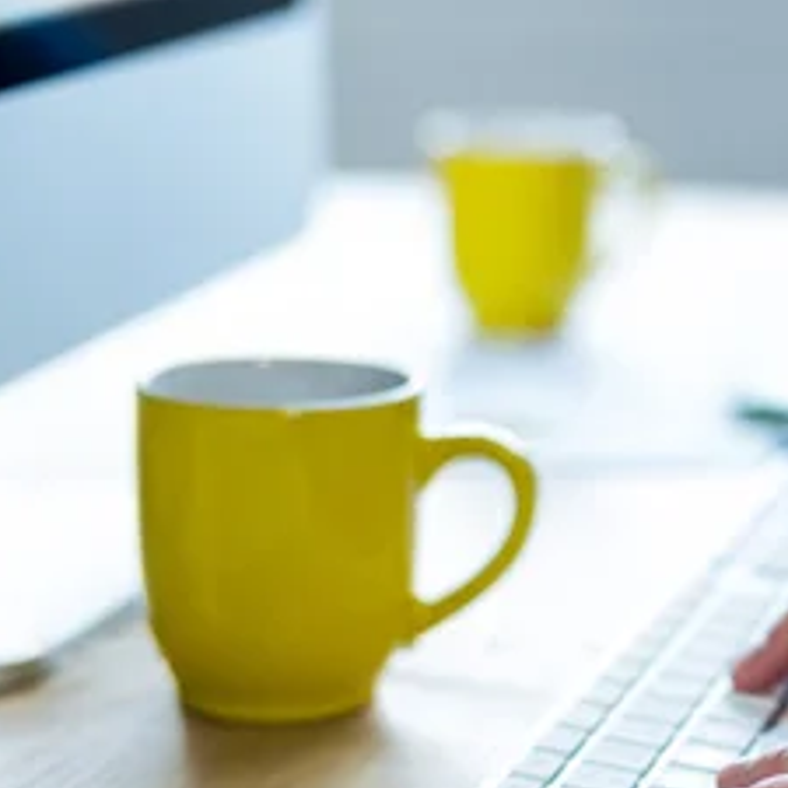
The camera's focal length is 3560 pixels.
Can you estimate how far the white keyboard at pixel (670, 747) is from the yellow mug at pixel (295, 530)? 13.1 centimetres
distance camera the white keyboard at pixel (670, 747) 100.1 centimetres
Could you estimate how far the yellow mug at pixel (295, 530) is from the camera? 103.6 centimetres
